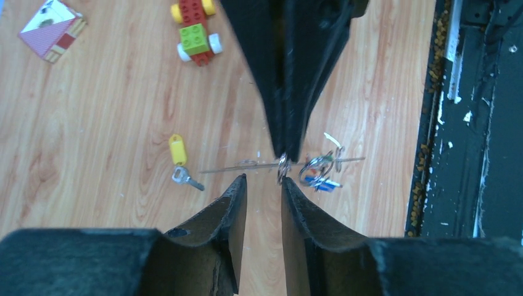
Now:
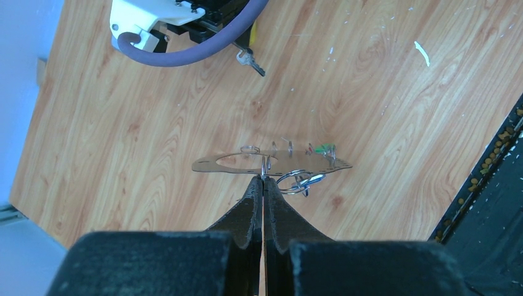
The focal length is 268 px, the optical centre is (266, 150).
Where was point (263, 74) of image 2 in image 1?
[203, 189]
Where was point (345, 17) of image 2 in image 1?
[262, 124]
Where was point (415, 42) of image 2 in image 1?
[324, 133]
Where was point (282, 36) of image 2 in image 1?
[211, 150]
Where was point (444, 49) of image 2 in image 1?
[349, 134]
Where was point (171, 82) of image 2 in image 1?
[109, 216]
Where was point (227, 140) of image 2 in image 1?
hidden
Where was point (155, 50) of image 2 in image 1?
moved
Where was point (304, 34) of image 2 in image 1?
[230, 144]
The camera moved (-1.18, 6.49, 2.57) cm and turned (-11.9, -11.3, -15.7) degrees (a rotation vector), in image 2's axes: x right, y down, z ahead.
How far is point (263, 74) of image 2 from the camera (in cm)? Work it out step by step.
In image 1: (203, 189)
Lens distortion: small
Corrected for the turn = (203, 189) rotated by (11.9, 11.3, 15.7) degrees = (256, 122)
Parallax in y = 122 - 74 = 48 px
Pixels from centre = 122 - 150 = -28 px
Depth = (focal length * move down - pixels from centre * move ahead) / parallax = (268 * 6.49 - (-28) * 2.57) / 48 = (1739.32 - (-71.96)) / 48 = 1811.28 / 48 = 37.7 cm
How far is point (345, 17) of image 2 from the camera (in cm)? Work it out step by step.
In image 1: (262, 124)
Lens distortion: small
Corrected for the turn = (262, 124) rotated by (11.9, 11.3, 15.7) degrees = (332, 73)
Parallax in y = 73 - 17 = 56 px
Pixels from centre = 73 - 150 = -77 px
Depth = (focal length * move down - pixels from centre * move ahead) / parallax = (268 * 6.49 - (-77) * 2.57) / 56 = (1739.32 - (-197.89)) / 56 = 1937.21 / 56 = 34.6 cm
